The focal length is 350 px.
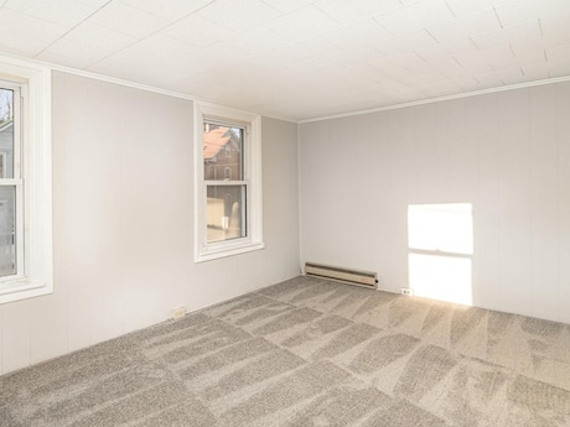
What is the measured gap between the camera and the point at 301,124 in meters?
5.16

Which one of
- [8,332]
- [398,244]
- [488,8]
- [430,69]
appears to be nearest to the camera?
[488,8]

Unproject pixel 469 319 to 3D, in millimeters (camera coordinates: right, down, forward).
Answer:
(1785, 1027, 3559)

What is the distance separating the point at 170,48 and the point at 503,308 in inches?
156

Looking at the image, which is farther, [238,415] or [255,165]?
[255,165]

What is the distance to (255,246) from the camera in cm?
448

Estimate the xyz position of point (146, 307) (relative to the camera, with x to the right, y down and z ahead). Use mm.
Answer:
(-1323, 889, 3323)

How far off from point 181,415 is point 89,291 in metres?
1.44

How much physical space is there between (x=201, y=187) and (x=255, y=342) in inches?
67.3

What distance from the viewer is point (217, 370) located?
2584mm

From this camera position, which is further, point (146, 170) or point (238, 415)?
point (146, 170)

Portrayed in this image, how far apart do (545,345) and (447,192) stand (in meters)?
1.68

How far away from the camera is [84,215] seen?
2864 millimetres

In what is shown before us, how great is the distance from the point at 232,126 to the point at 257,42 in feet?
6.81

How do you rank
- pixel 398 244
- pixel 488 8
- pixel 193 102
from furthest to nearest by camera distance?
pixel 398 244, pixel 193 102, pixel 488 8

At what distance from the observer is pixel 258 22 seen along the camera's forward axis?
201 cm

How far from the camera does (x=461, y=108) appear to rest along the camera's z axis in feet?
12.7

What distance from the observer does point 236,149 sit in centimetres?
441

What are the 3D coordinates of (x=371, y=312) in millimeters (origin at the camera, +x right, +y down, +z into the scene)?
(894, 1028, 3774)

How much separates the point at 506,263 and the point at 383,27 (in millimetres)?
2826

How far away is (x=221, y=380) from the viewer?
2456 mm

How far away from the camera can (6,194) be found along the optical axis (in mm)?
2542
